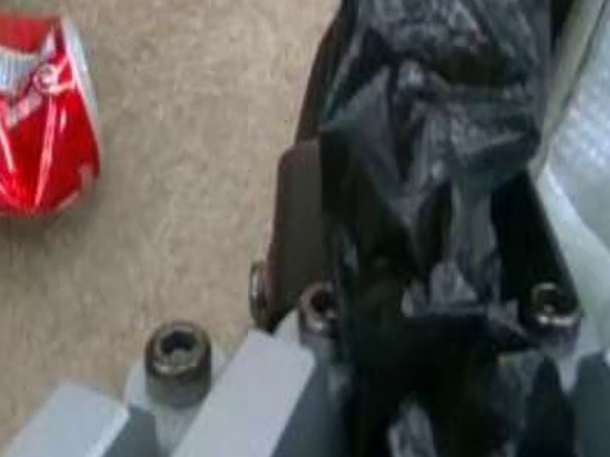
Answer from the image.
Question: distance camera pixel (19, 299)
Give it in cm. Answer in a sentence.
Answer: From where the picture was taken, pixel (19, 299) is about 33.0 cm away.

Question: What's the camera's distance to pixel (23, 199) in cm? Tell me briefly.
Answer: Pixel (23, 199) is at a depth of 30.2 cm.

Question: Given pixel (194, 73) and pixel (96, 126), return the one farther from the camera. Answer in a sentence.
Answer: Looking at pixel (194, 73) and pixel (96, 126), the one further back is pixel (194, 73).

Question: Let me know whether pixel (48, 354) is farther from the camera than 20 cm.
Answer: yes

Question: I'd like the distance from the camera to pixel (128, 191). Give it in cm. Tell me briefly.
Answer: Along the camera's viewing axis, pixel (128, 191) is 34.7 cm out.

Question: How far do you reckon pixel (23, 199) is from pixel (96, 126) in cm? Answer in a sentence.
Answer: Taking depth into account, pixel (23, 199) and pixel (96, 126) are 3.5 cm apart.

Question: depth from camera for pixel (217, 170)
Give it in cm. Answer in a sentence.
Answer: From the look of it, pixel (217, 170) is 35.7 cm from the camera.

